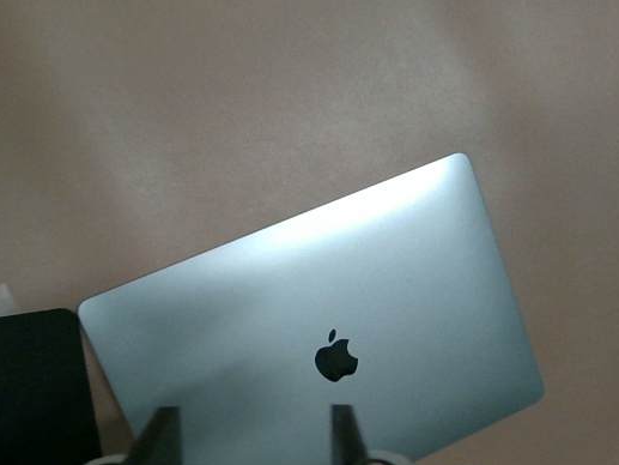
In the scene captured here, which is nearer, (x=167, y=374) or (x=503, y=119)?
(x=167, y=374)

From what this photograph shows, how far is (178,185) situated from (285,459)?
0.216 m

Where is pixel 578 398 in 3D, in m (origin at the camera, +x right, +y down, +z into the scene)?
(0.227, 0.140, 0.394)

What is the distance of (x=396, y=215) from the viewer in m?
0.353

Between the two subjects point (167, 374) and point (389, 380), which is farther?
point (389, 380)

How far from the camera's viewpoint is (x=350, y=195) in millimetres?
347

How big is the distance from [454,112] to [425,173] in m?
0.053

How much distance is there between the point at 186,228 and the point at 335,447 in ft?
0.740

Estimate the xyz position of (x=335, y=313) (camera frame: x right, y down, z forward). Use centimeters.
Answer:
(1.9, 6.0, 34.3)

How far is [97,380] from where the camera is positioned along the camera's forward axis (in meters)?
0.314

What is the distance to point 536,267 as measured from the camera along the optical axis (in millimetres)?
383

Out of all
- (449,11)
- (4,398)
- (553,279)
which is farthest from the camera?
(553,279)

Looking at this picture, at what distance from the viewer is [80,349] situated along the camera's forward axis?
0.312m

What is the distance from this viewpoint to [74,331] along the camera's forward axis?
0.311m

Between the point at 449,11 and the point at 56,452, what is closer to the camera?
the point at 56,452

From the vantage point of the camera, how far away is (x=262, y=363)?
1.090ft

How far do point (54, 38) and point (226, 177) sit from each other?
0.482 feet

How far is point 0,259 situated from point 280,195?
0.197 metres

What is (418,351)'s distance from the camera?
357mm

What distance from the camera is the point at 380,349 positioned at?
351 millimetres

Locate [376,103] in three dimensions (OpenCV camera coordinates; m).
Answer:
(0.049, -0.096, 0.352)

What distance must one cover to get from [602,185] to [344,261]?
0.229 m

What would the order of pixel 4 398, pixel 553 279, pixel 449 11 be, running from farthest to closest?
pixel 553 279
pixel 449 11
pixel 4 398
